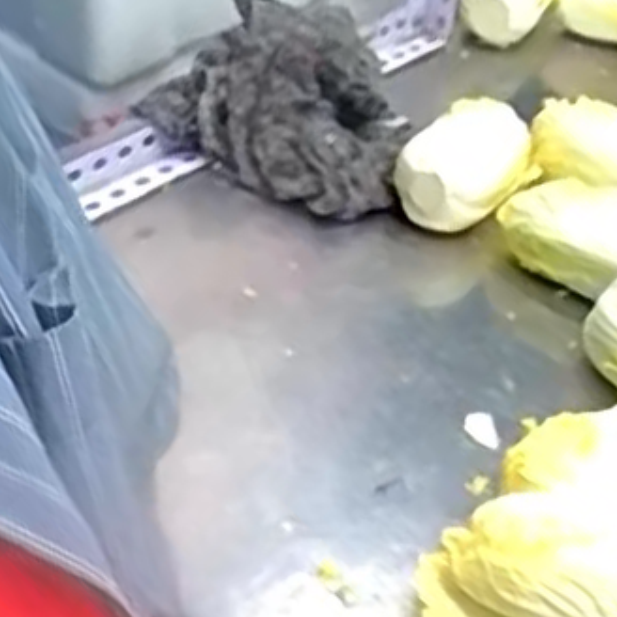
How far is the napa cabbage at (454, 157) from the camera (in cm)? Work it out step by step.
Edges: (405, 215), (524, 120)
Real span ≈ 10.9 cm
Span in pixels = √((524 − 405)² + (215 − 120)²) = 152 px
Focal length ≈ 1170 px
Distance from the camera = focal length × real span ÷ span in pixels = 1170 × 10.9 ÷ 152 = 83.9 cm
